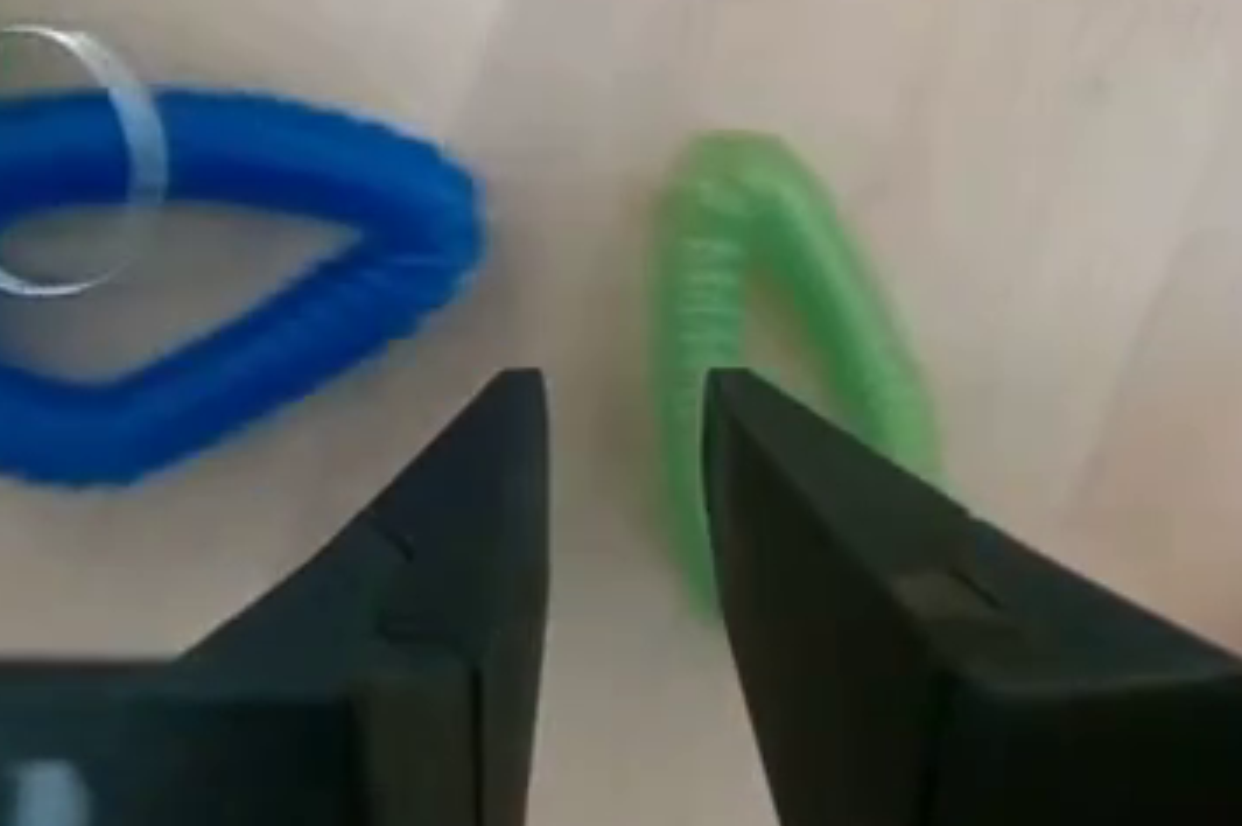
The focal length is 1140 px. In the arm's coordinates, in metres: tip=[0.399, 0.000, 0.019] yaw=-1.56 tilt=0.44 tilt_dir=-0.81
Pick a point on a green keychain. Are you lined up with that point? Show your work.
Green keychain: pixel (785, 327)
Spot straight below the gripper: (531, 397)
Offset right in the picture ≈ 0.029 m
Offset up in the picture ≈ 0.007 m
Picture right, in the arm's axes = (cos(yaw), sin(yaw)) = (cos(-1.56), sin(-1.56)) = (0.011, -1.000)
Picture up, in the arm's axes = (-sin(yaw), cos(yaw)) = (1.000, 0.011)
Move = offset right * picture right + offset up * picture up = 0.029 * (0.011, -1.000) + 0.007 * (1.000, 0.011) = (0.007, -0.029) m
New position = tip + move = (0.399, 0.000) + (0.007, -0.029) = (0.406, -0.029) m
Length of the move = sqrt(0.007^2 + (-0.029)^2) = 0.030 m
Lined up (within 0.02 m)? 0.030 >= 0.02, so no
